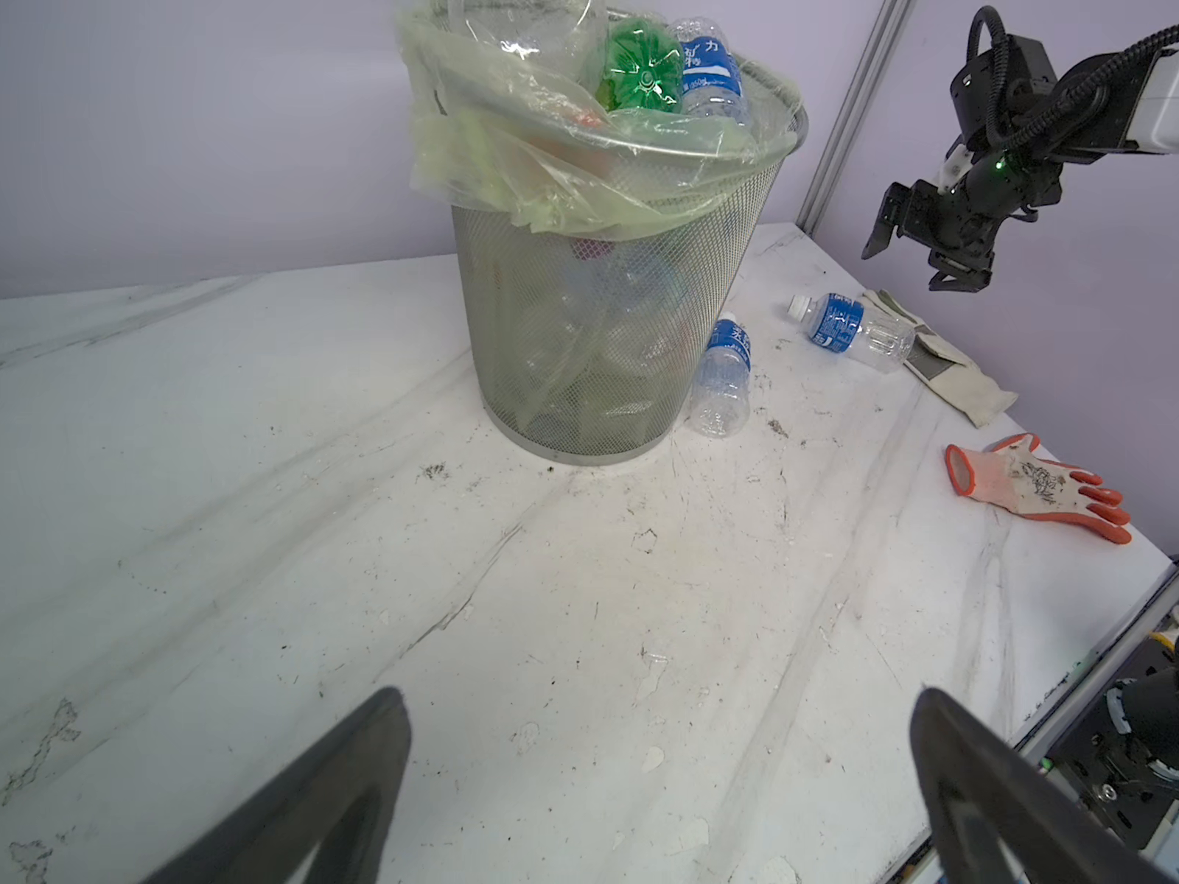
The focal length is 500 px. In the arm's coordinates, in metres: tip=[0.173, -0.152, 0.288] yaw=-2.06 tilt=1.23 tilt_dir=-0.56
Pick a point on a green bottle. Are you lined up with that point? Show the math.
Green bottle: pixel (640, 81)
Spot straight below the gripper: (563, 870)
Offset right in the image ≈ -0.015 m, after correcting for the viewing angle (in raw pixels, the point is right of the landing spot)
Offset up in the image ≈ 0.335 m
Image right, in the arm's axes = (cos(yaw), sin(yaw)) = (cos(-2.06), sin(-2.06)) = (-0.470, -0.883)
Image up, in the arm's axes = (-sin(yaw), cos(yaw)) = (0.883, -0.470)
Move = offset right × image right + offset up × image up = -0.015 × (-0.470, -0.883) + 0.335 × (0.883, -0.470) = (0.303, -0.144) m
Target = tip + move = (0.173, -0.152) + (0.303, -0.144) = (0.476, -0.296) m
Distance to move = √(0.303² + (-0.144)²) = 0.335 m
Lined up (within 0.02 m)? 0.335 ≥ 0.02, so no
